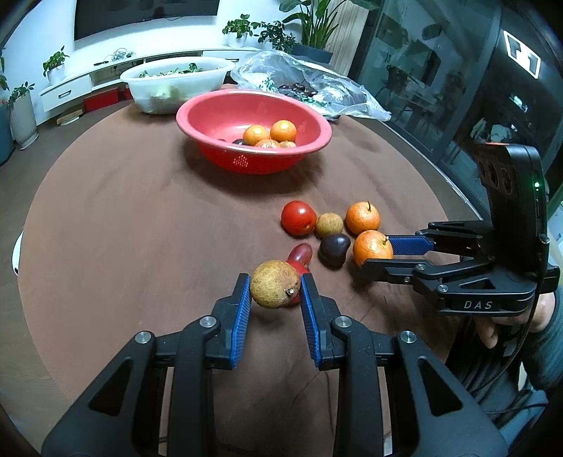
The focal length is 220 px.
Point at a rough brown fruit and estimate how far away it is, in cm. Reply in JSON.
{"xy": [274, 283], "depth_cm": 11.4}
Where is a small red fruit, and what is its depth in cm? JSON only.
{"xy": [298, 216], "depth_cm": 20.9}
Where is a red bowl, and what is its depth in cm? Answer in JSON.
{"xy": [210, 118], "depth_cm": 30.3}
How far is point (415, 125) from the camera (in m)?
2.015
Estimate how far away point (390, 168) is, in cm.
37.6
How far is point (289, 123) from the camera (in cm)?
30.8
